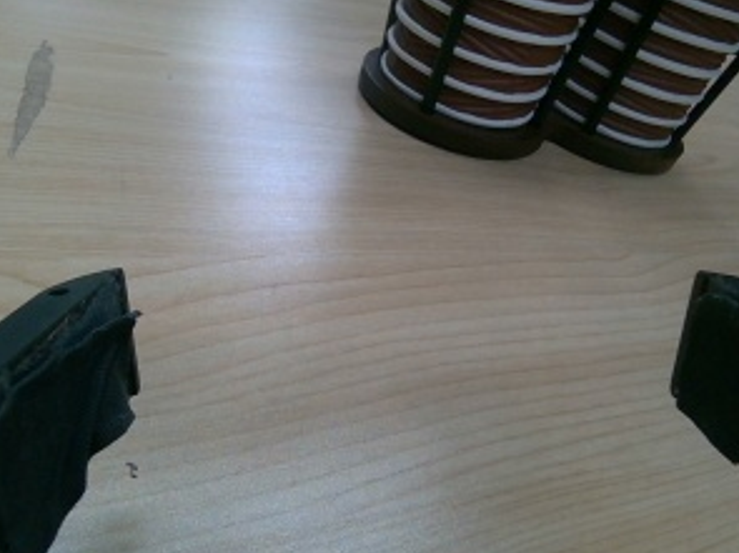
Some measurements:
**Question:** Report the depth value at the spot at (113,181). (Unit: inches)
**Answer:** roughly 7.4 in

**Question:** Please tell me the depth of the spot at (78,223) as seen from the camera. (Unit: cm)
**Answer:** roughly 16.8 cm

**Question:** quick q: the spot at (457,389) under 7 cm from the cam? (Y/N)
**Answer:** N

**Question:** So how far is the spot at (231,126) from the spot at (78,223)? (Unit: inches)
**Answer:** roughly 3.5 in

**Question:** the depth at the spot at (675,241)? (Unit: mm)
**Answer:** roughly 267 mm

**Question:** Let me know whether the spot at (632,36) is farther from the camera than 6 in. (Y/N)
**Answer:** Y

